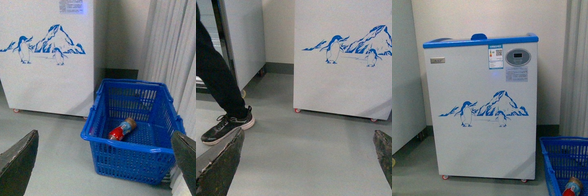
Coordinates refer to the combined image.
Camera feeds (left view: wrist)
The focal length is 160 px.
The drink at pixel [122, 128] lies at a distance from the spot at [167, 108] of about 23cm.
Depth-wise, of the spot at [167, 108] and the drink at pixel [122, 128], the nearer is the spot at [167, 108].
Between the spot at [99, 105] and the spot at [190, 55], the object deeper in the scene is the spot at [99, 105].
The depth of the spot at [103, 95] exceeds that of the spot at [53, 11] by 18cm.
